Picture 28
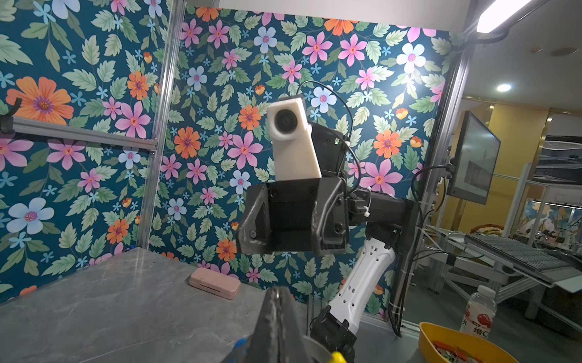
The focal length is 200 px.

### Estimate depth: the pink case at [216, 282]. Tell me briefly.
67.4 centimeters.

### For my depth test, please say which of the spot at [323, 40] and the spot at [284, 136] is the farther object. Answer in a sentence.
The spot at [323, 40] is the more distant one.

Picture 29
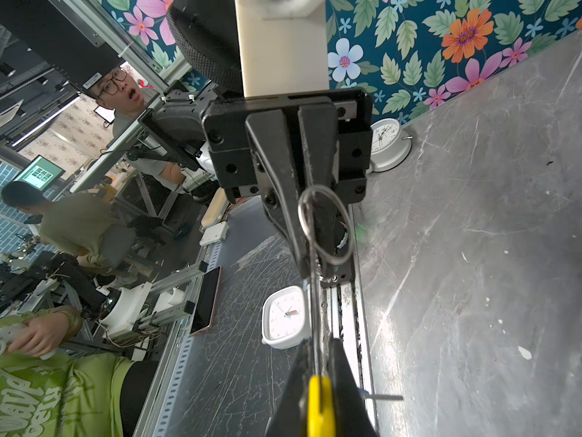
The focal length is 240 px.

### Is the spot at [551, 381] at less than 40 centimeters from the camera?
yes

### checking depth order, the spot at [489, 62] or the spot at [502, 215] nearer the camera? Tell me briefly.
Should be the spot at [502, 215].

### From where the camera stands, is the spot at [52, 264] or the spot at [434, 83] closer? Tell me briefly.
The spot at [434, 83], I think.

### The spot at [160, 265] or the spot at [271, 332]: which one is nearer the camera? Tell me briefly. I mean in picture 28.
The spot at [271, 332], I think.

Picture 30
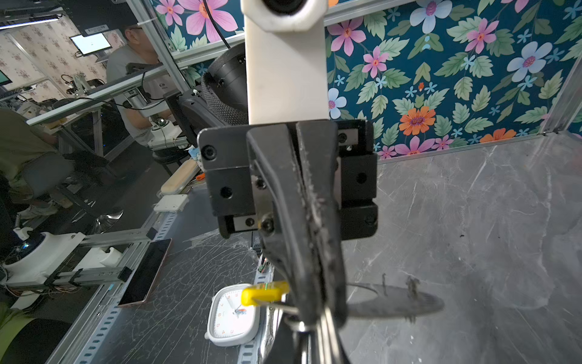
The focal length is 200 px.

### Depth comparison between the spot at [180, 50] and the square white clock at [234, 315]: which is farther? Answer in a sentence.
It's the spot at [180, 50].

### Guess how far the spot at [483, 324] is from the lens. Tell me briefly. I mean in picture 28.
Approximately 64.8 centimeters.

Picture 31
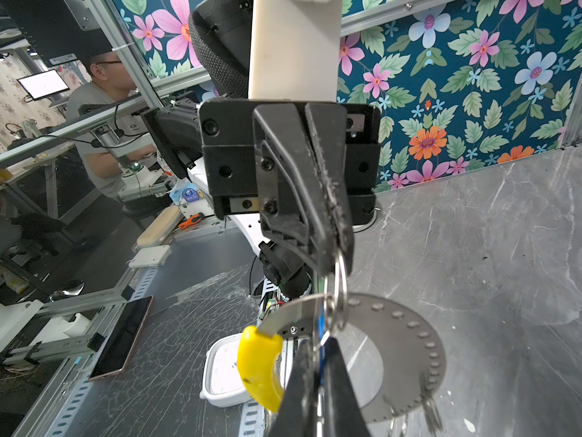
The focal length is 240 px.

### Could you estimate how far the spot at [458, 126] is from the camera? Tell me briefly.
Estimated at 61.5 centimeters.

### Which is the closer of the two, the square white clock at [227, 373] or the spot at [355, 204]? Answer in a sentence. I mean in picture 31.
The spot at [355, 204] sits closer.

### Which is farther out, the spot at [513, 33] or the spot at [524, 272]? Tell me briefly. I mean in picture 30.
Looks like the spot at [513, 33].

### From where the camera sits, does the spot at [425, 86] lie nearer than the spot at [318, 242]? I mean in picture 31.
no

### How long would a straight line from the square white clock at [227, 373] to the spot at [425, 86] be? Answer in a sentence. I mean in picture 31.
That's roughly 70.8 centimeters.

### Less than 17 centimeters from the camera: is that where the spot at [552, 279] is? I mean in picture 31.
no

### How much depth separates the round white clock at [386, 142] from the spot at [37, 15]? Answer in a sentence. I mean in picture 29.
That's about 9.9 centimeters.

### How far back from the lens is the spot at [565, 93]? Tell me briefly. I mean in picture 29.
Roughly 35.7 centimeters.

